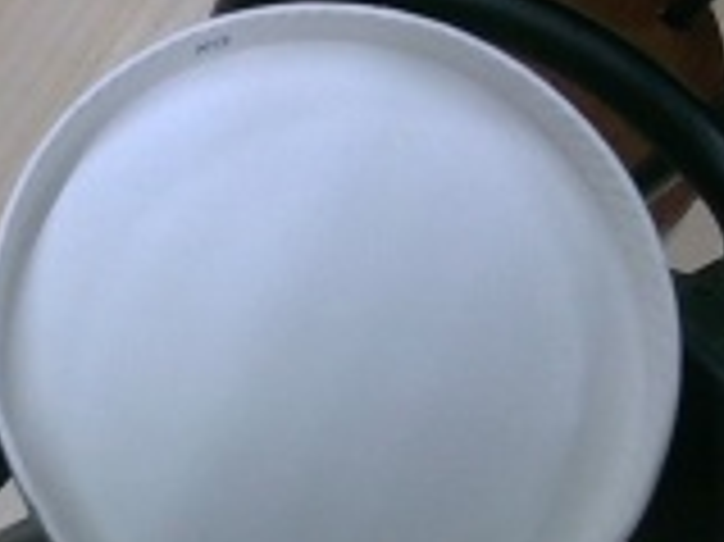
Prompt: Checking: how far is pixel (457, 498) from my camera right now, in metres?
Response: 0.075

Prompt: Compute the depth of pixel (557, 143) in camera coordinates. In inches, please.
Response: 3.2

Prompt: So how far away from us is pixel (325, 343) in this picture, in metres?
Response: 0.076

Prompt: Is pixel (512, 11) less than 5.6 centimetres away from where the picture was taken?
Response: Nope.

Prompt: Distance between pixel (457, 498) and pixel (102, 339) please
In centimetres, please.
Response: 2.9

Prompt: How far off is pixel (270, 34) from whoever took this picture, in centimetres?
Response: 7.8

